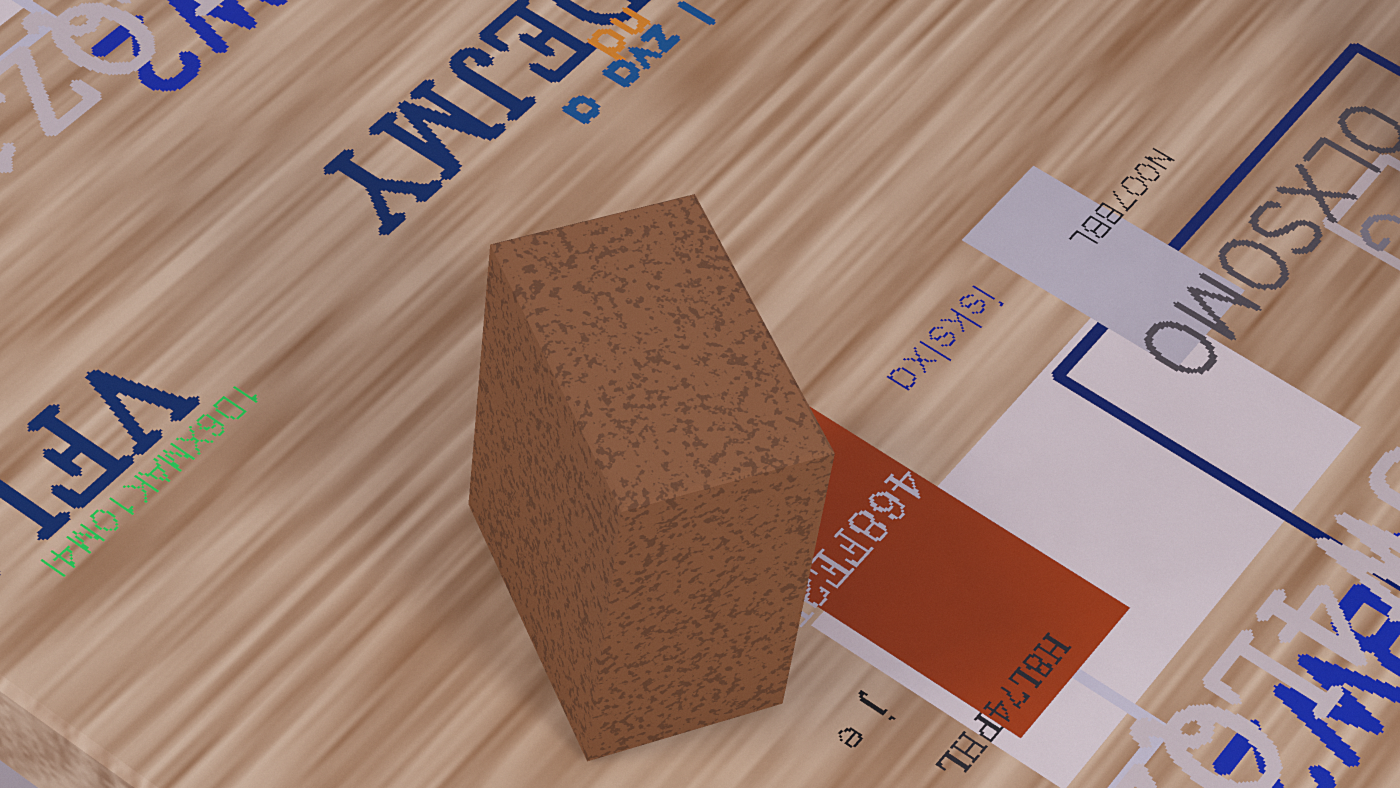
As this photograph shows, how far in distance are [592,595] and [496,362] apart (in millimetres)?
52

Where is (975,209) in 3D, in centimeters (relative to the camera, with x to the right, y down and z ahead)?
(6.1, -4.1, 80.9)

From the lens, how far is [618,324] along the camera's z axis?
2.200 ft

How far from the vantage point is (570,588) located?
0.687 meters

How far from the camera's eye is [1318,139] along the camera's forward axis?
83.3 cm

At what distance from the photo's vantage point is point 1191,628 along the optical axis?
742 millimetres

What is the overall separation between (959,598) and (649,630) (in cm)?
8.8

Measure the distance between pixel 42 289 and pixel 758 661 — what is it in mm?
178

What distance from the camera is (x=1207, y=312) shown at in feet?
2.613

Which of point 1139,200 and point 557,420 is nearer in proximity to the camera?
point 557,420

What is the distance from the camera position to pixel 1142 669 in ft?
2.410

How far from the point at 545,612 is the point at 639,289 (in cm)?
7.2

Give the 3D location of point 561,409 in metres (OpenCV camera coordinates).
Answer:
(-0.025, 0.003, 0.664)

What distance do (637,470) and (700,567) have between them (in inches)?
1.13

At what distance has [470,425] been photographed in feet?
2.482

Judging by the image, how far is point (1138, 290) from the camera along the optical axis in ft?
2.619

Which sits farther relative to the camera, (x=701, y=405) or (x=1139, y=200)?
(x=1139, y=200)

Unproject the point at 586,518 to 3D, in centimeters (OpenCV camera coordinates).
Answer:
(-2.1, 2.3, 66.6)

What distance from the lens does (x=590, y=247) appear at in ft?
2.236

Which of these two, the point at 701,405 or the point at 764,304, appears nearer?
the point at 701,405
